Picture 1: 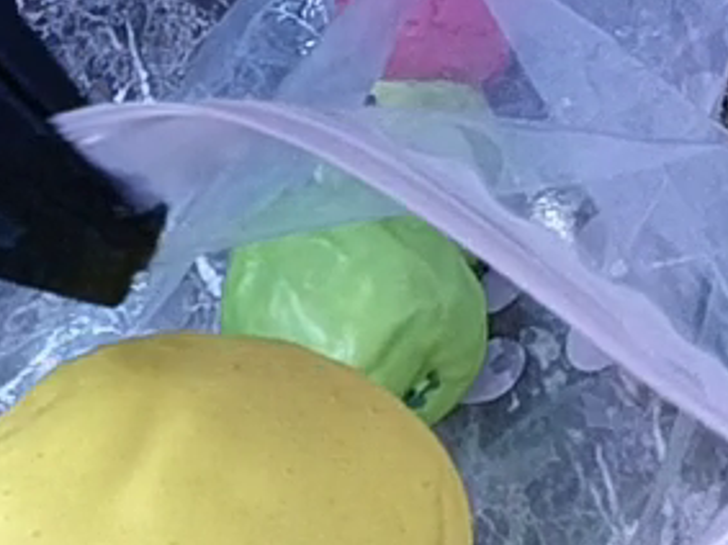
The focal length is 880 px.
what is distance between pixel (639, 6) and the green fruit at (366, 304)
Roughly 20.2cm.
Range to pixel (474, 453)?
Roughly 30.9cm.
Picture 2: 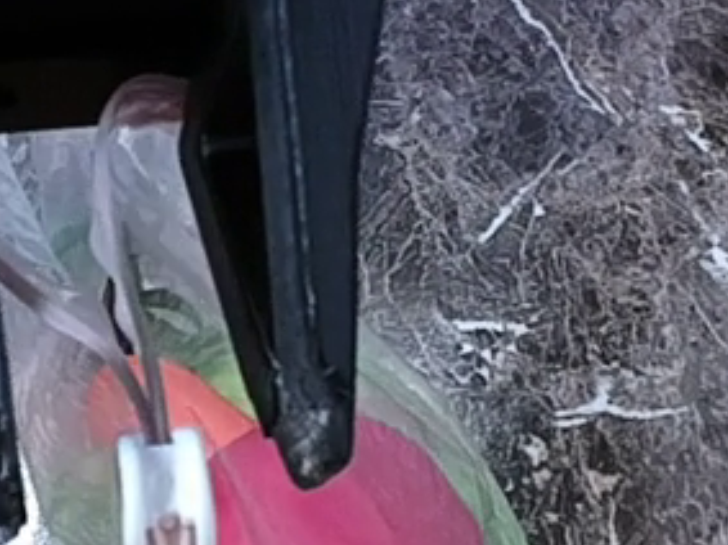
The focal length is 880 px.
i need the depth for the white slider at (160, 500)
Roughly 9.3cm.
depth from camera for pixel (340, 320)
Roughly 9.7cm.
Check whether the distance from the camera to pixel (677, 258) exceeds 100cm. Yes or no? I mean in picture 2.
No.
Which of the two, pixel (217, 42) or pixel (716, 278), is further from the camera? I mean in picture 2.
Pixel (716, 278).
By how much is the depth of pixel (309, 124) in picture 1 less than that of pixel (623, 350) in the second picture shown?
34.7cm.
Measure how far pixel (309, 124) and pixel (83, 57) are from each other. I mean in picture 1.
Roughly 38.0cm.
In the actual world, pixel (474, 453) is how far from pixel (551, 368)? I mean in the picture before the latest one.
Roughly 4.0cm.
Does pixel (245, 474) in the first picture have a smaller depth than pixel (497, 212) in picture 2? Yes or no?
Yes.
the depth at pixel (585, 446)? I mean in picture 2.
Roughly 41.4cm.
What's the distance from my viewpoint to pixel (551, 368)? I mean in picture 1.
Roughly 31.2cm.
